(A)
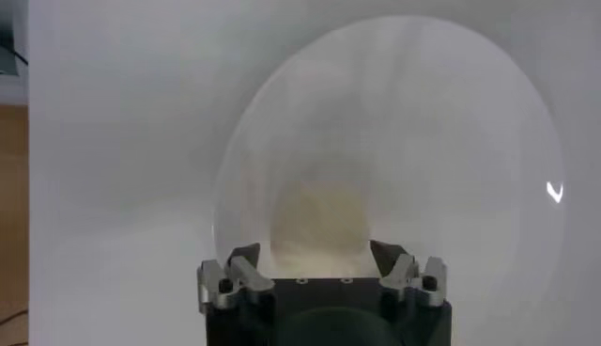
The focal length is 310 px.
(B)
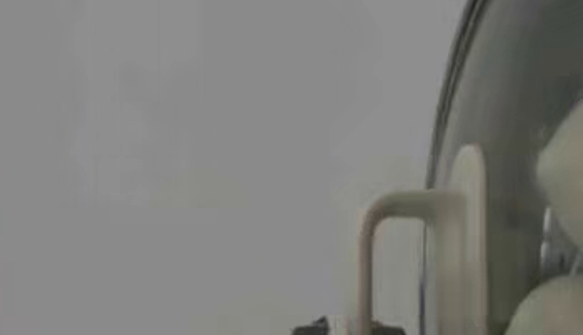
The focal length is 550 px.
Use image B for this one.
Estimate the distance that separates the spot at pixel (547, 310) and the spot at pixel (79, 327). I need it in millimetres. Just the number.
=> 381
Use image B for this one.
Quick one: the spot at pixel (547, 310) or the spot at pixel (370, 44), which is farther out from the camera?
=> spot at pixel (370, 44)
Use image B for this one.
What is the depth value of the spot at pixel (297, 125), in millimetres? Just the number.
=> 509
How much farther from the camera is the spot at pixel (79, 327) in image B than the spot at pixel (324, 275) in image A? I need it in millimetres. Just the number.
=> 205
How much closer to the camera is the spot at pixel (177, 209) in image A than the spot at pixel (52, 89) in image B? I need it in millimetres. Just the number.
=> 287
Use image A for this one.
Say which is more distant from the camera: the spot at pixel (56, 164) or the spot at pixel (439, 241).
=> spot at pixel (439, 241)
